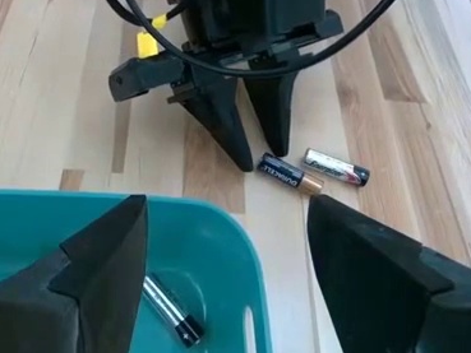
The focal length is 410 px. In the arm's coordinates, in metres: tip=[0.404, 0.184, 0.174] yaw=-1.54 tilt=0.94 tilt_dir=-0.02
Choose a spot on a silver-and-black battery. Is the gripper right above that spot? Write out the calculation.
Silver-and-black battery: pixel (176, 319)
Going straight down, the gripper lands at: (189, 323)
Gap right in the picture ≈ -0.007 m
Gap up in the picture ≈ 0.002 m
Picture right, in the arm's axes = (cos(yaw), sin(yaw)) = (cos(-1.54), sin(-1.54)) = (0.031, -1.000)
Picture up, in the arm's axes = (-sin(yaw), cos(yaw)) = (1.000, 0.031)
Move = gap right × picture right + gap up × picture up = -0.007 × (0.031, -1.000) + 0.002 × (1.000, 0.031) = (0.002, 0.007) m
Target = tip + move = (0.404, 0.184) + (0.002, 0.007) = (0.406, 0.191) m
Length of the move = √(0.002² + 0.007²) = 0.007 m
Lined up (within 0.02 m)? 0.007 < 0.02, so yes
